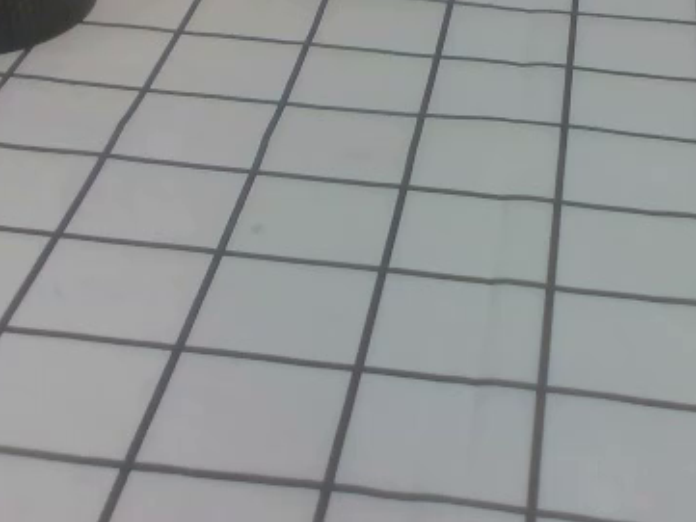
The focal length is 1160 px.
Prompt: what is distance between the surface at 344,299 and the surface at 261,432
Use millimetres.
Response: roughly 52 mm

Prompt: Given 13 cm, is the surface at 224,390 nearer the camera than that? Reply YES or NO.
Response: NO

